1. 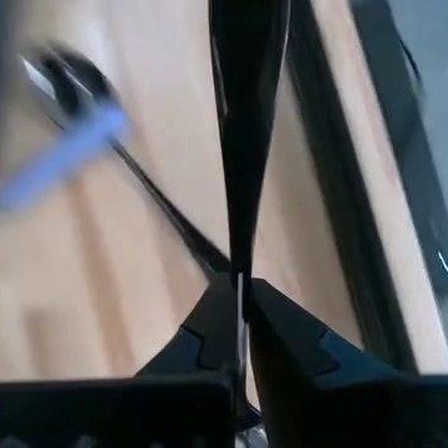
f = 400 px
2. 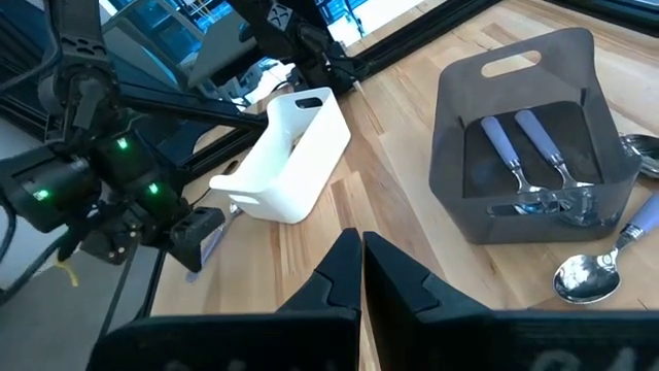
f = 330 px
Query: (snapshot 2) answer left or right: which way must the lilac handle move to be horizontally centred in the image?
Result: left
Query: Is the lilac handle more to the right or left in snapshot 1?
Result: left
